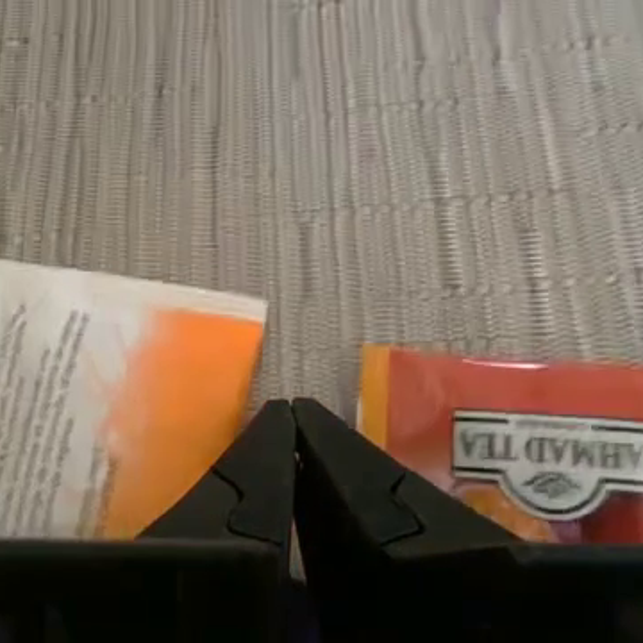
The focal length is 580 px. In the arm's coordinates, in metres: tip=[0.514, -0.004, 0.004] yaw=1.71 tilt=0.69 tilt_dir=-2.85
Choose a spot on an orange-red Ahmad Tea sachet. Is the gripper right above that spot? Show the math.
Orange-red Ahmad Tea sachet: pixel (556, 454)
Where the gripper would land: (293, 431)
Offset right in the picture ~ 0.049 m
Offset up in the picture ~ -0.006 m
Picture right, in the arm's axes = (cos(yaw), sin(yaw)) = (cos(1.71), sin(1.71)) = (-0.139, 0.990)
Picture up, in the arm's axes = (-sin(yaw), cos(yaw)) = (-0.990, -0.139)
Move = offset right * picture right + offset up * picture up = 0.049 * (-0.139, 0.990) + (-0.006) * (-0.990, -0.139) = (-0.001, 0.049) m
Goal = tip + move = (0.514, -0.004) + (-0.001, 0.049) = (0.513, 0.045) m
Length of the move = sqrt((-0.001)**2 + 0.049**2) = 0.049 m
Lined up (within 0.02 m)? 0.049 >= 0.02, so no
